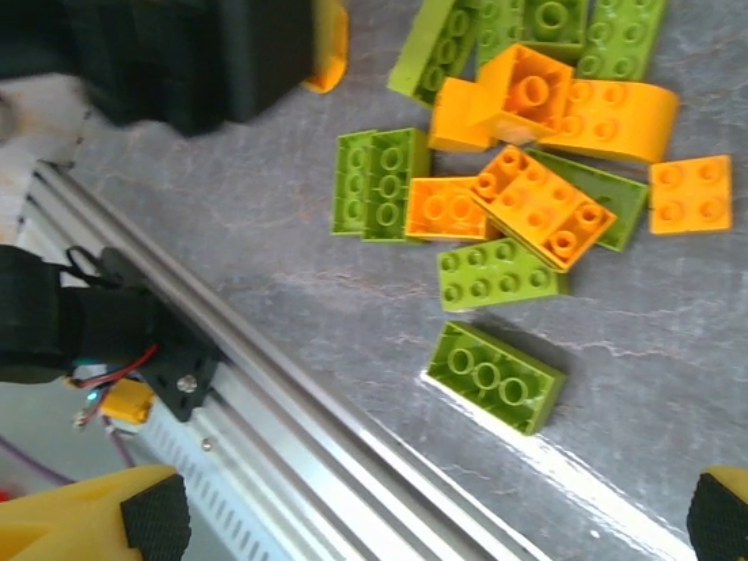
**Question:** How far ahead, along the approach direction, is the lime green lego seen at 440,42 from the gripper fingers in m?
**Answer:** Estimated 0.245 meters.

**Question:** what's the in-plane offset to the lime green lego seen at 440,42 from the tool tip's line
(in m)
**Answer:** It needs 0.002 meters to the right and 0.068 meters up.

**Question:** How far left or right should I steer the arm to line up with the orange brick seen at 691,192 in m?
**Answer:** I'd say 0.110 meters to the right.

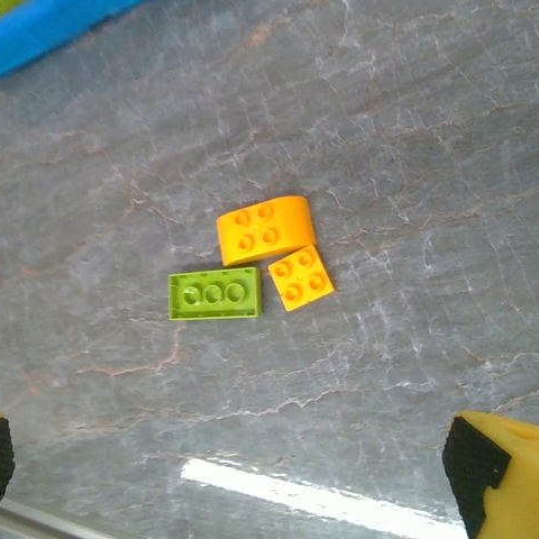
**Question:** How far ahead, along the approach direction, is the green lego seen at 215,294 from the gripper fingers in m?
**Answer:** Estimated 0.189 meters.

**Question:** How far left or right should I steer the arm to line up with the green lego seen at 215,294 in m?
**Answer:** I'd say 0.008 meters to the left.

